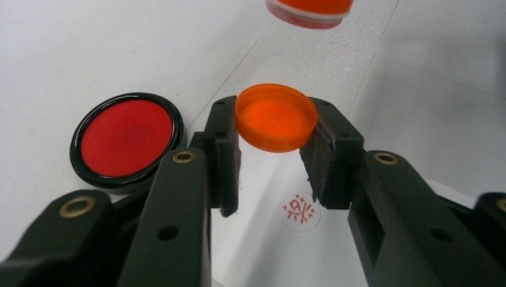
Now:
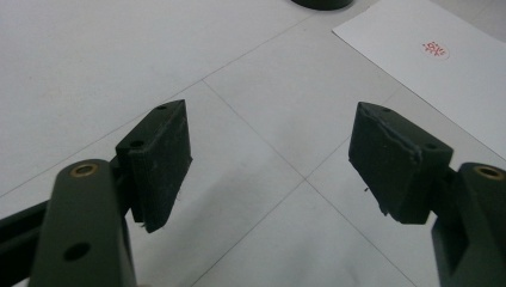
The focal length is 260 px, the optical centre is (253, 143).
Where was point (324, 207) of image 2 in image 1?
out of view
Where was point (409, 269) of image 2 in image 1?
out of view
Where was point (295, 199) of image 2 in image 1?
out of view
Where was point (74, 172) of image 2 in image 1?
on the gripper
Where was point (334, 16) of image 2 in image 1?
hidden
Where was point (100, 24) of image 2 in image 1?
out of view
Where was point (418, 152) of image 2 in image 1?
on the gripper
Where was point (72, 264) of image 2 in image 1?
on the gripper
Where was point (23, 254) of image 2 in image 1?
on the gripper
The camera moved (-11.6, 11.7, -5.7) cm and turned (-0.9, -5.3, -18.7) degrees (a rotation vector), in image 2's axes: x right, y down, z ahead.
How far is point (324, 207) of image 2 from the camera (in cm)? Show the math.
Same point in image 1: out of view, so can't triangulate
Estimated depth ≈ 13.4 cm
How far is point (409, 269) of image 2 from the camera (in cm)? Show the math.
Same point in image 1: out of view, so can't triangulate
Estimated depth ≈ 12.2 cm
